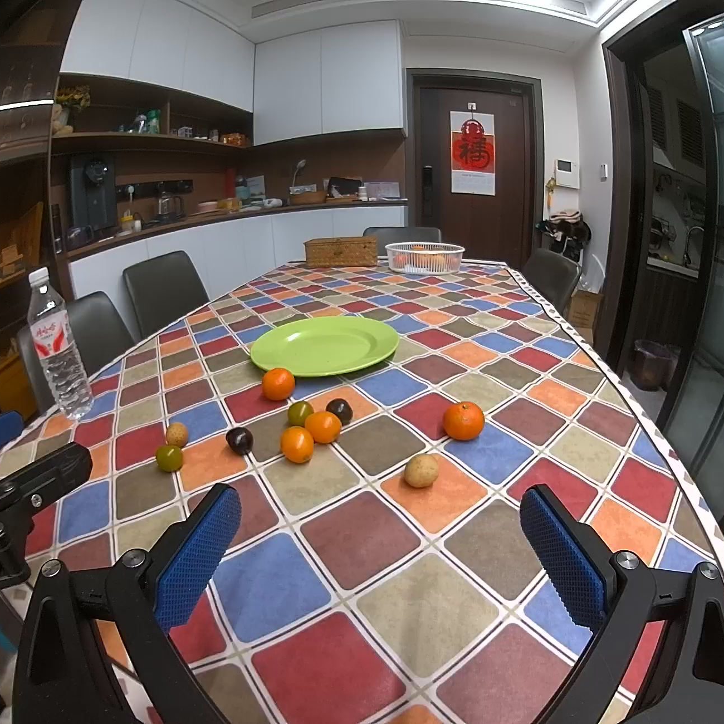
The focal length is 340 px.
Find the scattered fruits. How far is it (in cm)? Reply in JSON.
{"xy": [298, 444], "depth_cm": 29.5}
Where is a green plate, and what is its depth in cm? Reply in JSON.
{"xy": [320, 346], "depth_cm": 52.7}
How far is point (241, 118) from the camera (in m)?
1.716
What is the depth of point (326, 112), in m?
1.686
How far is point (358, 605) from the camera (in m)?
0.185
